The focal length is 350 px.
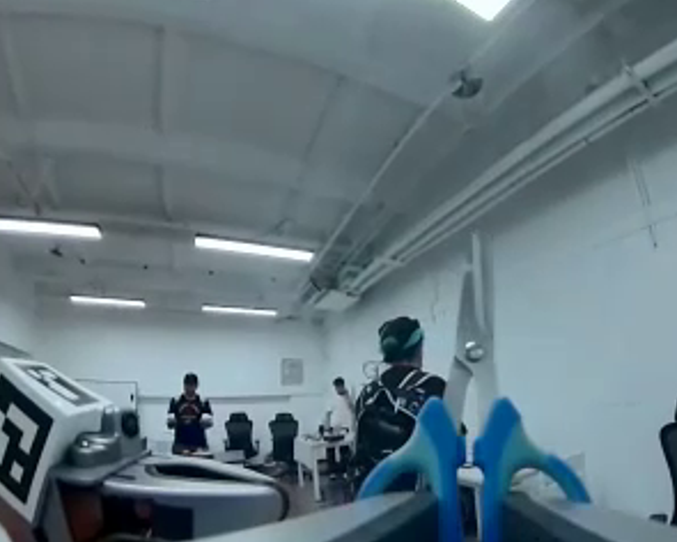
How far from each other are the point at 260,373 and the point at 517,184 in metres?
5.481

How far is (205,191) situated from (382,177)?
6.947 feet

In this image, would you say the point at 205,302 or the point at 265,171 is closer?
the point at 265,171

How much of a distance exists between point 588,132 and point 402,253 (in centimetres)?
225.8

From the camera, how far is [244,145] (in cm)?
368.6

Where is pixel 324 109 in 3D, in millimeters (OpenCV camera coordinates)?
(-183, -1479, 3224)

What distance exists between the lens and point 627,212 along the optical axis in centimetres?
172.2

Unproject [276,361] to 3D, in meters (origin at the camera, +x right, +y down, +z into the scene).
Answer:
(-1.174, 1.614, 6.446)

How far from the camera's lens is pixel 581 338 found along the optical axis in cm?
192.2

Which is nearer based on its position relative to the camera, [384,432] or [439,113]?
[384,432]

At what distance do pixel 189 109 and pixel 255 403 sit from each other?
15.865 ft

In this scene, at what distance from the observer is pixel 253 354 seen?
6.448 meters

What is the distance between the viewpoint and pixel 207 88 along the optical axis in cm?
306.2

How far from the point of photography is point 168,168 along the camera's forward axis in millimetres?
3989

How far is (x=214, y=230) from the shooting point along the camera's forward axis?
4952mm

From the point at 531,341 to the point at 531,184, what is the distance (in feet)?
4.498

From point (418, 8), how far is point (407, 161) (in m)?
1.617

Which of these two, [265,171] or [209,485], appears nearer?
[209,485]

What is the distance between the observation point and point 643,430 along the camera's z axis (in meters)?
1.340

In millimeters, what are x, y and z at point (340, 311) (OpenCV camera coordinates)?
(26, 745, 6637)

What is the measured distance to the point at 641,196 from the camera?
163.7cm

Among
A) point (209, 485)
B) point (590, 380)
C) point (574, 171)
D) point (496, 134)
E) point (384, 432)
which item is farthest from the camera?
point (496, 134)

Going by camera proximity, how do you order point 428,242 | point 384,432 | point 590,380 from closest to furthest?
point 384,432, point 590,380, point 428,242
